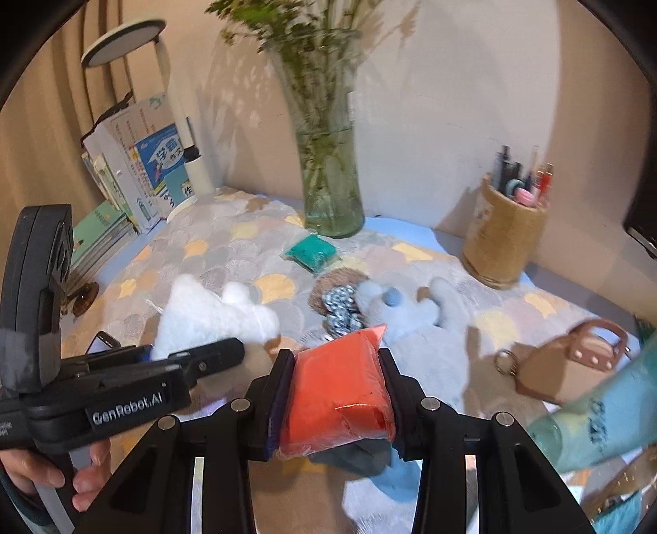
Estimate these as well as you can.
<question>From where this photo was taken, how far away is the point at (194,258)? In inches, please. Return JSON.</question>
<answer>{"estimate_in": 14}</answer>
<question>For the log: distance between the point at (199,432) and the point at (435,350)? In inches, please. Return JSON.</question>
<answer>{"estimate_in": 6}</answer>
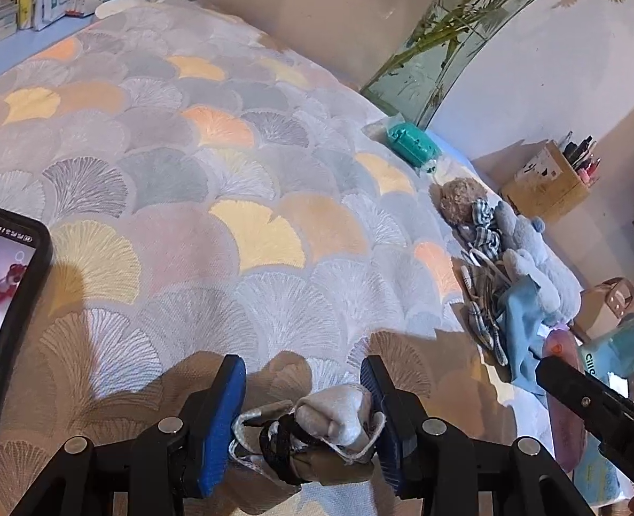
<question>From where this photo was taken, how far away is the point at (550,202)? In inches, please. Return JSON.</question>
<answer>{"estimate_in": 14}</answer>
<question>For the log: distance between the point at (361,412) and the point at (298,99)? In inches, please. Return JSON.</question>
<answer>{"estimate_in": 11}</answer>
